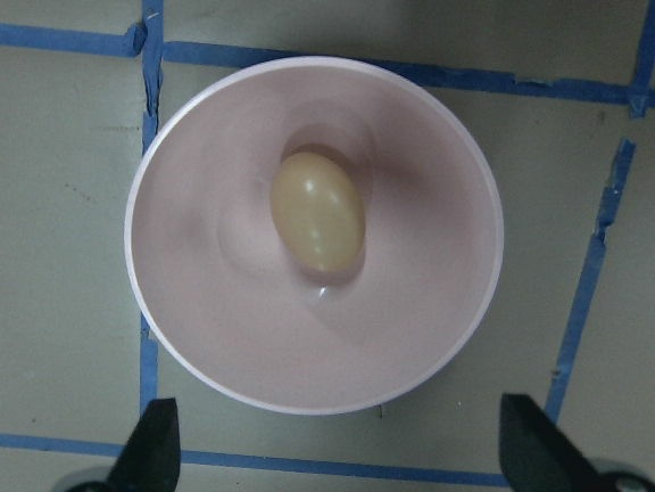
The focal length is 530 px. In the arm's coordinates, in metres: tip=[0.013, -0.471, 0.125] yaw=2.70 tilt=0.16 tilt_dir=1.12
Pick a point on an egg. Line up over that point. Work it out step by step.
Egg: at (317, 206)
Spot straight below the gripper: (320, 277)
Offset right in the image ≈ -0.001 m
Offset up in the image ≈ 0.040 m
Image right, in the arm's axes = (cos(yaw), sin(yaw)) = (cos(2.70), sin(2.70)) = (-0.904, 0.427)
Image up, in the arm's axes = (-sin(yaw), cos(yaw)) = (-0.427, -0.904)
Move = offset right × image right + offset up × image up = -0.001 × (-0.904, 0.427) + 0.040 × (-0.427, -0.904) = (-0.016, -0.037) m
Goal = tip + move = (0.013, -0.471) + (-0.016, -0.037) = (-0.003, -0.508) m
Length of the move = √((-0.016)² + (-0.037)²) = 0.040 m
Lined up to begin with (within 0.02 m)? 0.040 ≥ 0.02, so no
